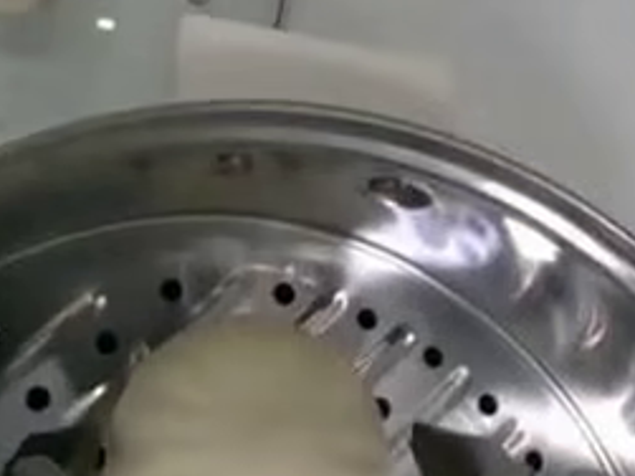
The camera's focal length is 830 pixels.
Is the camera more than 19cm away from pixel (51, 18)?
Answer:
yes
distance camera pixel (565, 398)
Use cm.
Answer:
I'd estimate 25.9cm.
Is pixel (34, 62) farther from the camera than pixel (522, 419), or is it the other way around?
Answer:
Pixel (34, 62) is more distant.
Is pixel (357, 84) or pixel (216, 115) the nearer one?
Answer:
Looks like pixel (216, 115).
